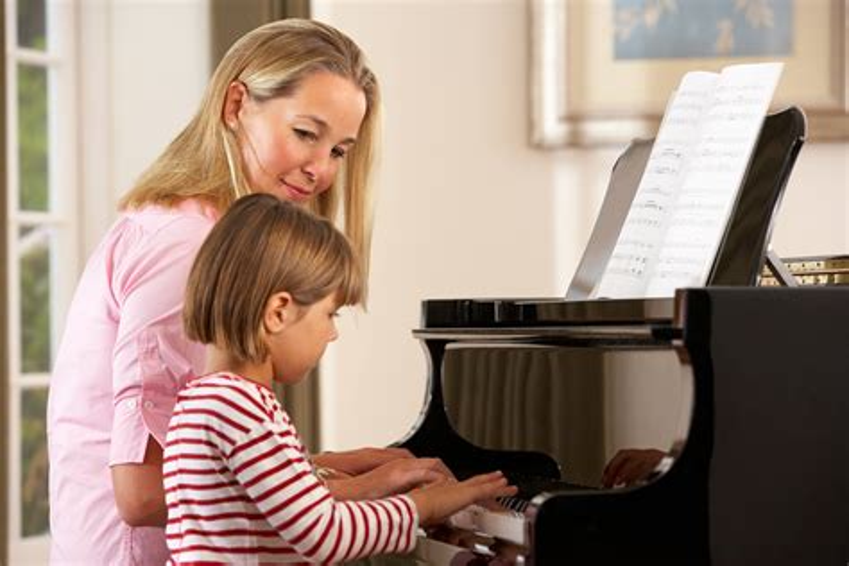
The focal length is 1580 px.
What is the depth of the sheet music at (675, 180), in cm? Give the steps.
Opposite edges: (740, 63), (644, 296)
Real size ≈ 40.2 cm
Size in pixels = sqrt((740 - 644)^2 + (296 - 63)^2) = 252 px
Distance = focal length * real size / size in pixels = 1580 * 40.2 / 252 = 252.0 cm
